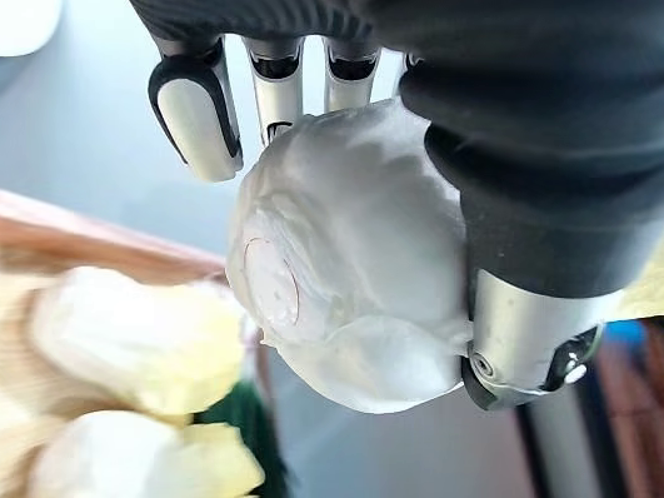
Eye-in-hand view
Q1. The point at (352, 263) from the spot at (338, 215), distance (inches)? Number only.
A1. 0.5

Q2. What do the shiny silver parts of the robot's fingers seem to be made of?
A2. They seem to be made of metal.

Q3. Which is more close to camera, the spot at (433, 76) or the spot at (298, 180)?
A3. spot at (433, 76)

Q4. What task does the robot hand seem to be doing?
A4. Picking up or moving a wrapped item

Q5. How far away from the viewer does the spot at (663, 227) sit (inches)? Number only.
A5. 2.4

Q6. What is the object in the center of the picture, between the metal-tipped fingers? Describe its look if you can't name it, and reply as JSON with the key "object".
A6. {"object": "round white bundle that looks wrapped in thin film"}

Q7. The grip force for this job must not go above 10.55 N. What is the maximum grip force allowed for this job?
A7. The maximum grip force allowed is 10.55 N.

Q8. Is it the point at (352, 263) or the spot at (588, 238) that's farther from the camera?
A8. point at (352, 263)

